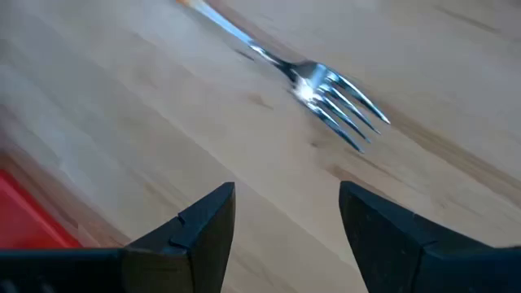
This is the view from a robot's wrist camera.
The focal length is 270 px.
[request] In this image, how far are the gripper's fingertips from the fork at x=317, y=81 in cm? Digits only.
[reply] 7.7
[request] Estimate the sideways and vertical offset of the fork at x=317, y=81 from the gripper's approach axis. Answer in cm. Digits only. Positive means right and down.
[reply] (2.1, -3.7)
